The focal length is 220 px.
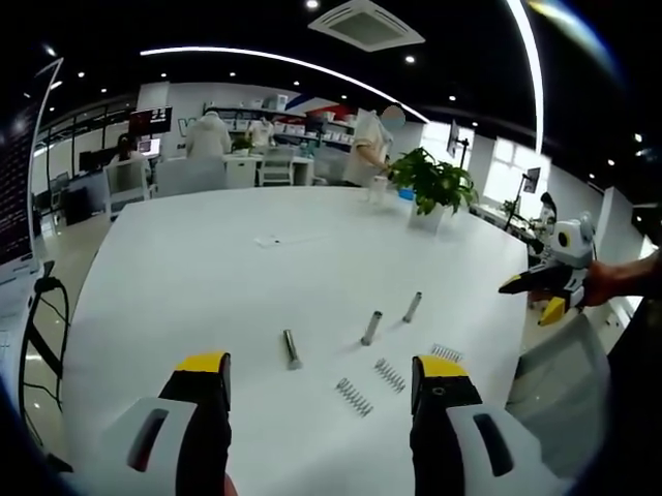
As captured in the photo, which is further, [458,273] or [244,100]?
[244,100]

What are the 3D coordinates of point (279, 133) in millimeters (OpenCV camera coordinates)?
(-1155, -3133, 4783)

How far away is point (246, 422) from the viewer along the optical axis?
0.171 m

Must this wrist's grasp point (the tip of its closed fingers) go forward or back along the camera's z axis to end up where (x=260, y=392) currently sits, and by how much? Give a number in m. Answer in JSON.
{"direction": "forward", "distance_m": 0.092}

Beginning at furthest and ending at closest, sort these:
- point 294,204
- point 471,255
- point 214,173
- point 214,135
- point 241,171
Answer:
point 241,171, point 214,135, point 214,173, point 294,204, point 471,255

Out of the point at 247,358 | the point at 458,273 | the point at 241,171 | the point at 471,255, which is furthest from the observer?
the point at 241,171

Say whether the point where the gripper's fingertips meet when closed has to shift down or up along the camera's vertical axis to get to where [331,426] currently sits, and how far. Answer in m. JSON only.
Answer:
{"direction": "down", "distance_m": 0.122}

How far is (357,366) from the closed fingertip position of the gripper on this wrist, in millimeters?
173

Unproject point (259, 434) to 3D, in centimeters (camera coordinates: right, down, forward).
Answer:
(-6.8, 18.0, 16.1)

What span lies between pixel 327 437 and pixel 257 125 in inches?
192.42

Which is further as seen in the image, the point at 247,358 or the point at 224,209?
the point at 224,209

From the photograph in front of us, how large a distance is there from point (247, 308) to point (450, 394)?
12.30 inches

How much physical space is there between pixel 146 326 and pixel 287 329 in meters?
0.225

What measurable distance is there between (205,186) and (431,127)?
6.483 metres

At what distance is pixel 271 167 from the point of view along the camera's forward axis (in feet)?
9.401

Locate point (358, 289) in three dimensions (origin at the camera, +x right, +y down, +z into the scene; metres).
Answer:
(0.063, 0.061, 0.417)

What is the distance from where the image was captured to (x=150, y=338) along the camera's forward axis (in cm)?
22.1

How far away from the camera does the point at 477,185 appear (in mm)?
4469

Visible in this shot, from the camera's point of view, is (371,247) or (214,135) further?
(214,135)

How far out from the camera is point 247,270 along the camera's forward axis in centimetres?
41.5

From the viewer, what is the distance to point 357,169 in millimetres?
1642

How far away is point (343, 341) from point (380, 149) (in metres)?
1.661

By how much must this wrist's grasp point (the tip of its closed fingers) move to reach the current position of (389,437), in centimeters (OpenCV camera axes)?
(6.7, 13.9, 5.7)

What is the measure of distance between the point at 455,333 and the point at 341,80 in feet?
20.603

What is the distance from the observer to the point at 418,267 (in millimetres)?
542

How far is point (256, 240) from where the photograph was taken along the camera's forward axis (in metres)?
0.536

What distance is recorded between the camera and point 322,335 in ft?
0.996
